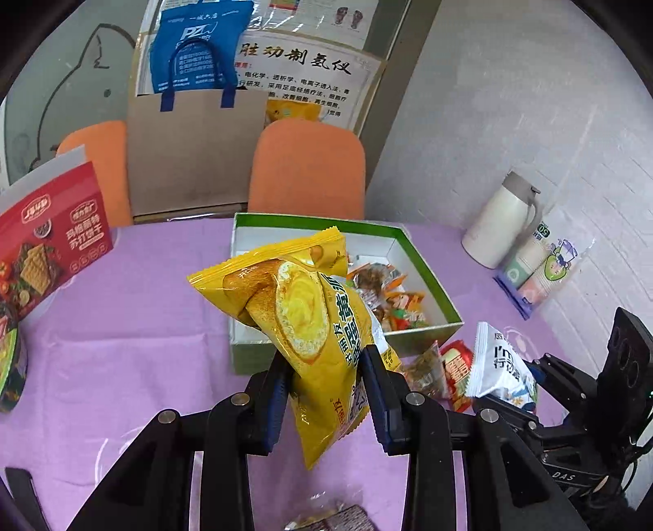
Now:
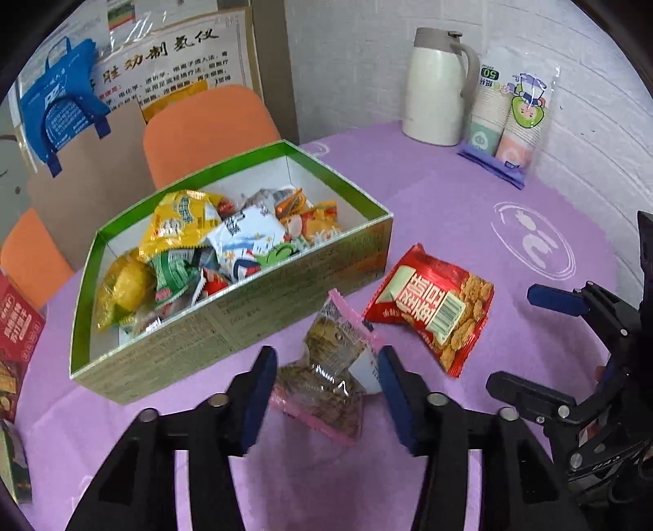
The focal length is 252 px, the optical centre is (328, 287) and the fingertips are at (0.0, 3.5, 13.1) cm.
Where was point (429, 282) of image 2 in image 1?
[464, 362]
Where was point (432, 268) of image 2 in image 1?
[468, 356]
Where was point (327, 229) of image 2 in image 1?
[418, 311]
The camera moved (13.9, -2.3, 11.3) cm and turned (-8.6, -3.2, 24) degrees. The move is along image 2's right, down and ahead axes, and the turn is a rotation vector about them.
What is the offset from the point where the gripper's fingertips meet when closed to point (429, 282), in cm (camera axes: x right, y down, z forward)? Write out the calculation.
Same point in image 1: (464, 362)
Lens distortion: too large to triangulate
Depth by eye ≈ 16.8 cm
Right of the camera ≈ 7.1 cm
Down from the camera ≈ -0.3 cm
From the fingertips = (right, down, depth) − fingertips = (7.1, -0.3, 16.8) − (0.0, 3.5, 13.1) = (7.1, -3.8, 3.7) cm
If I closed now, would that point be between the fingertips? no
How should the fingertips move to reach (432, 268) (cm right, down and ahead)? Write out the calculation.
Same point in image 1: (468, 356)
Lens distortion: too large to triangulate
Depth by eye ≈ 17.2 cm
Right of the camera ≈ 7.6 cm
Down from the camera ≈ -1.3 cm
From the fingertips = (right, down, depth) − fingertips = (7.6, -1.3, 17.2) − (0.0, 3.5, 13.1) = (7.6, -4.8, 4.1) cm
If I closed now, would that point be between the fingertips? no
